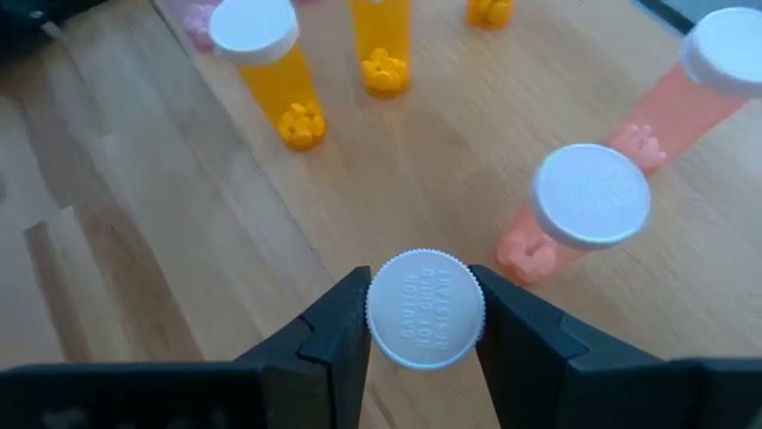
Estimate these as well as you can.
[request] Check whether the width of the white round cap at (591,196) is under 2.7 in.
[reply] yes
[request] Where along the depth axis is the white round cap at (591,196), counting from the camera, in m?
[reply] 0.093 m
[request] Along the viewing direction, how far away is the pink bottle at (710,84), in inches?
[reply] 4.2 in
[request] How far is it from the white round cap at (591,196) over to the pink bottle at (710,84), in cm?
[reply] 5.3 cm
